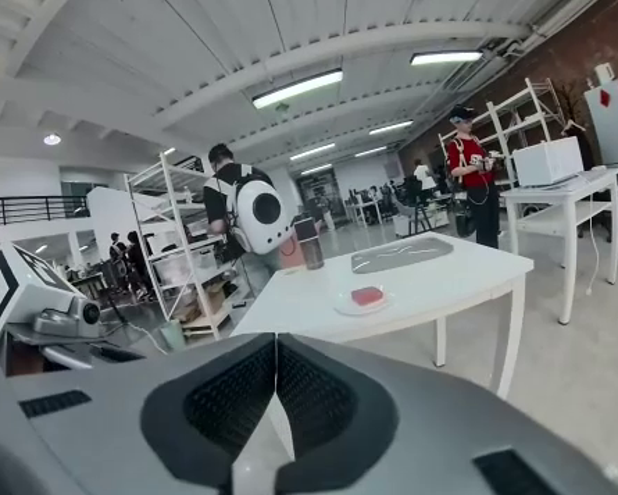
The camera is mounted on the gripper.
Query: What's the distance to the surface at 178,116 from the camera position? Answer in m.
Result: Looks like 2.076 meters.
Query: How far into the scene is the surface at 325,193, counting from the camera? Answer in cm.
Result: The depth is 537.8 centimeters.
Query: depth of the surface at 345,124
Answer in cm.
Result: I'd estimate 453.5 centimeters.
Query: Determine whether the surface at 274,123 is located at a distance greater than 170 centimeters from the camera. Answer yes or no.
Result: Yes.
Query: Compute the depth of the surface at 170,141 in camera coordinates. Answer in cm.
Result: I'd say 247.0 centimeters.
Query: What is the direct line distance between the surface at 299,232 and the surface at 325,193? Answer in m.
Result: About 4.708 meters apart.
